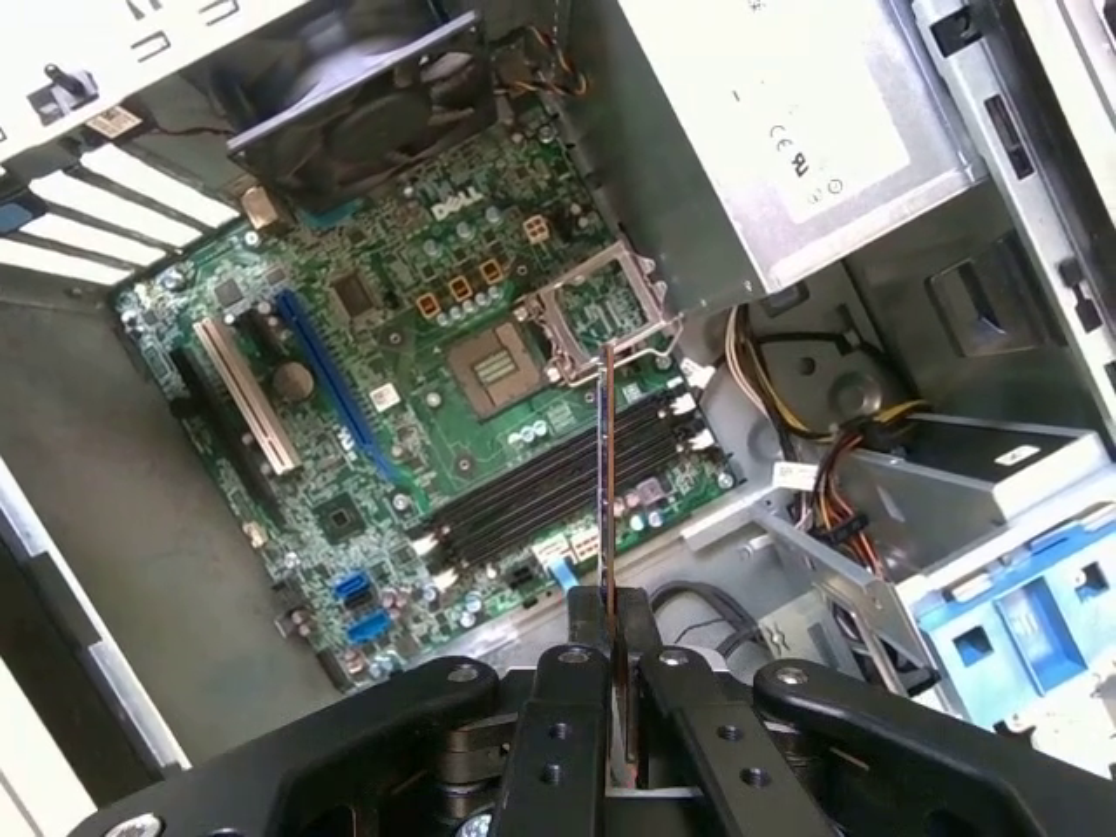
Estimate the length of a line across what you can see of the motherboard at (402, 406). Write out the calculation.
Physical size: about 24.8 cm
Edges: (227, 497), (653, 277)
Size in pixels = sqrt((653 - 227)^2 + (497 - 277)^2) = 479 px
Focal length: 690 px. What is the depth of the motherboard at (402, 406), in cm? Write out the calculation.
Distance = focal length * physical size / size in pixels = 690 * 24.8 / 479 = 35.7 cm
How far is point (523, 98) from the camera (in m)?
0.349
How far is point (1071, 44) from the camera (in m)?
0.203
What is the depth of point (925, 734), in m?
0.093
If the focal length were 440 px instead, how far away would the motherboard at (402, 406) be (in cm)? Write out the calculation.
Distance = focal length * physical size / size in pixels = 440 * 24.8 / 479 = 22.8 cm
